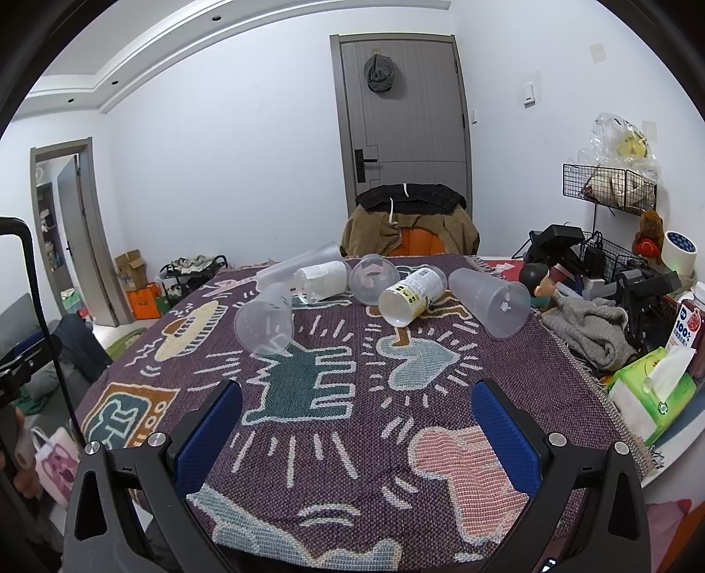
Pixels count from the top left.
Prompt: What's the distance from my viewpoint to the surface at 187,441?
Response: About 0.065m from the camera.

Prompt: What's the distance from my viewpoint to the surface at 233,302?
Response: About 0.550m from the camera.

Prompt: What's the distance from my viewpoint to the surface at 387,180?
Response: About 1.675m from the camera.

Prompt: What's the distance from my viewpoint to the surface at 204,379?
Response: About 0.330m from the camera.

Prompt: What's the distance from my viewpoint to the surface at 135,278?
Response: About 1.955m from the camera.

